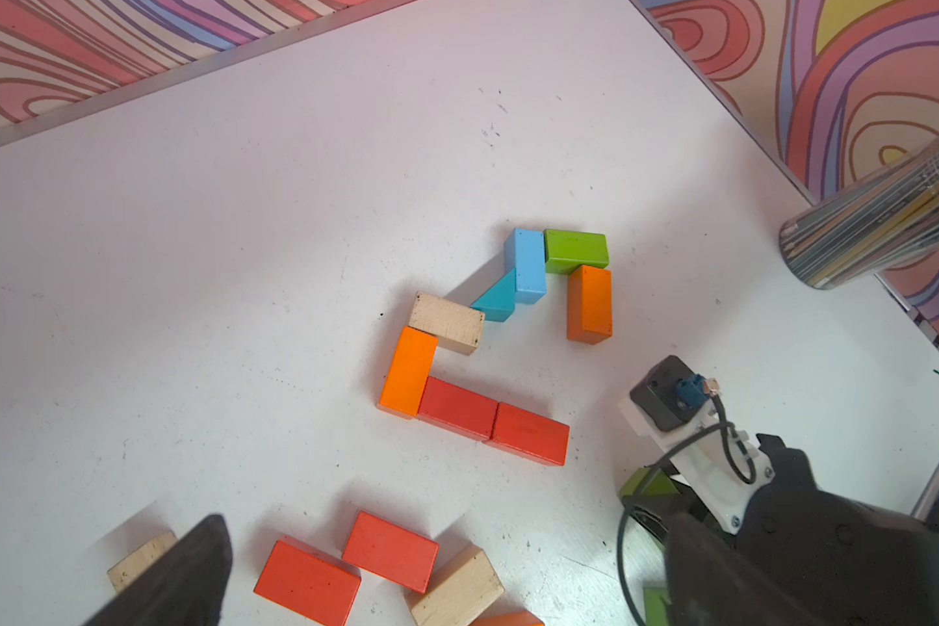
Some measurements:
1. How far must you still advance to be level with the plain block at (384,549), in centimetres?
I'd say 12.2 cm.
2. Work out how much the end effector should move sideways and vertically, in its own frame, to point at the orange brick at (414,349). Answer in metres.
Go 0.020 m to the left and 0.100 m down.
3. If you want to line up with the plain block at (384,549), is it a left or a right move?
Left, I think.
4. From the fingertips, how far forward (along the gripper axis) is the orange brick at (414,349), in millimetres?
It's 218 mm.
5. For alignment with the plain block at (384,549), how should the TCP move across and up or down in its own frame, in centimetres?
The alignment correction needed for the plain block at (384,549) in the gripper's frame is 3.7 cm to the left and 18.4 cm down.
